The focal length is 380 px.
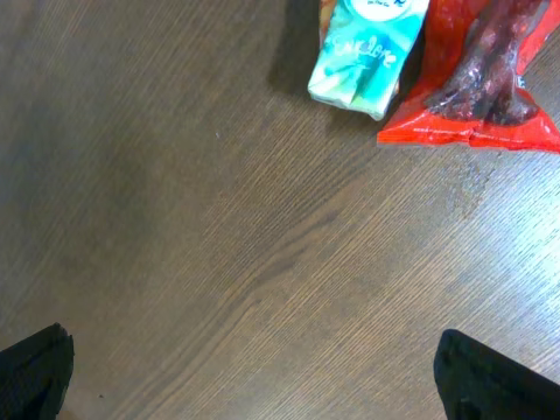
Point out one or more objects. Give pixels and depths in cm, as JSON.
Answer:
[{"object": "red packet", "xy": [483, 86], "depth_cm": 22.9}, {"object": "teal carton", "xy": [365, 53], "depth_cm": 23.9}]

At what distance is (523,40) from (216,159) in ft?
0.716

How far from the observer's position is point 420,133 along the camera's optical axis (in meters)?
0.236

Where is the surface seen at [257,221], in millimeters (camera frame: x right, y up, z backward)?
(-19, -9, -313)

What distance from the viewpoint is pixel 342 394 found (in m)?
0.318

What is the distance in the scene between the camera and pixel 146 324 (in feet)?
1.111

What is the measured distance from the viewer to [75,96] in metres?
0.326

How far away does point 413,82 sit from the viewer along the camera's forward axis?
0.278 metres

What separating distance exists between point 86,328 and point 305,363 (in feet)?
0.684

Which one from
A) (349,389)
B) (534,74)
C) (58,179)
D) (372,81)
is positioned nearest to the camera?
(372,81)

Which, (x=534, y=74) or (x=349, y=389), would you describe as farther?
(x=349, y=389)

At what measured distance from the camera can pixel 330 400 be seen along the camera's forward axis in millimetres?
320

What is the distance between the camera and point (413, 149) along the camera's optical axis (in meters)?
0.290

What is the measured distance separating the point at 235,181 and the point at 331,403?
0.202m

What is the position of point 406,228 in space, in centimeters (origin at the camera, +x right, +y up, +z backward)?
(9.6, -1.4, -29.7)

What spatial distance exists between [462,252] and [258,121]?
0.185 m

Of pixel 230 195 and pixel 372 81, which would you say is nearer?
pixel 372 81

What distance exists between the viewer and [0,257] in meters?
0.357
